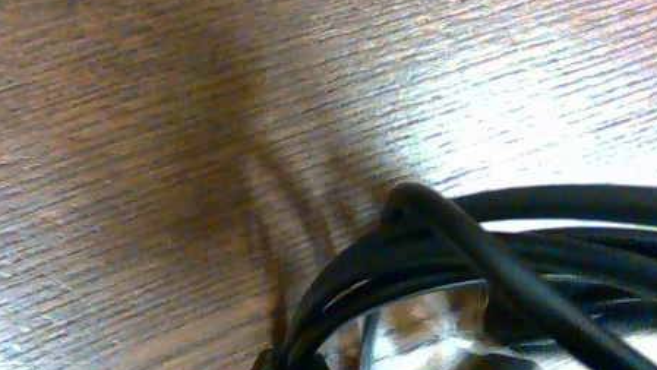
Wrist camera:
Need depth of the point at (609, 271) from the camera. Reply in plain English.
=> About 7.2cm from the camera.
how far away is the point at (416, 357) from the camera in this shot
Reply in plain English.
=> 11.5cm.
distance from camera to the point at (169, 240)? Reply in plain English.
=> That's 8.3cm.
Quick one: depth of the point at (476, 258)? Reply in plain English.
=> The point at (476, 258) sits about 6.7cm away.
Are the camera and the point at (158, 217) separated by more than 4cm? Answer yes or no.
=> yes
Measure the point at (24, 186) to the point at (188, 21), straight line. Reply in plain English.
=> About 3.6cm.
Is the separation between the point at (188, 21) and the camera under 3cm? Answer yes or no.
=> no
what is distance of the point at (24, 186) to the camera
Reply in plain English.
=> It's 7.1cm away.
